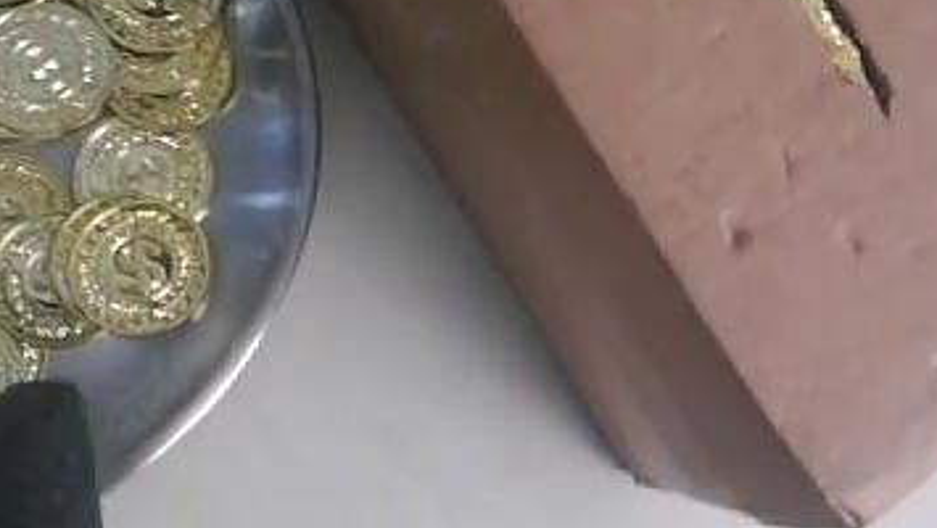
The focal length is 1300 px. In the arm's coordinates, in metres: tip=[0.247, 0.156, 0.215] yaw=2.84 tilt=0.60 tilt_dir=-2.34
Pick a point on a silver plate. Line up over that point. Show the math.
Silver plate: pixel (151, 389)
Where the gripper would land: (266, 369)
Gap right in the image ~ -0.029 m
Gap up in the image ~ -0.005 m
Image right, in the arm's axes = (cos(yaw), sin(yaw)) = (cos(2.84), sin(2.84)) = (-0.955, 0.297)
Image up, in the arm's axes = (-sin(yaw), cos(yaw)) = (-0.297, -0.955)
Move = gap right * image right + gap up * image up = -0.029 * (-0.955, 0.297) + (-0.005) * (-0.297, -0.955) = (0.029, -0.004) m
Goal = tip + move = (0.247, 0.156) + (0.029, -0.004) = (0.276, 0.152) m
Length of the move = sqrt(0.029**2 + (-0.004)**2) = 0.029 m
Lined up already (within 0.02 m)? 0.029 >= 0.02, so no
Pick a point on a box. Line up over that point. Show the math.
Box: pixel (777, 96)
Where the gripper would land: (266, 369)
Gap right in the image ~ 0.094 m
Gap up in the image ~ 0.063 m
Image right, in the arm's axes = (cos(yaw), sin(yaw)) = (cos(2.84), sin(2.84)) = (-0.955, 0.297)
Image up, in the arm's axes = (-sin(yaw), cos(yaw)) = (-0.297, -0.955)
Move = gap right * image right + gap up * image up = 0.094 * (-0.955, 0.297) + 0.063 * (-0.297, -0.955) = (-0.108, -0.032) m
Goal = tip + move = (0.247, 0.156) + (-0.108, -0.032) = (0.139, 0.124) m
Length of the move = sqrt((-0.108)**2 + (-0.032)**2) = 0.113 m
Lined up already (within 0.02 m)? 0.113 >= 0.02, so no
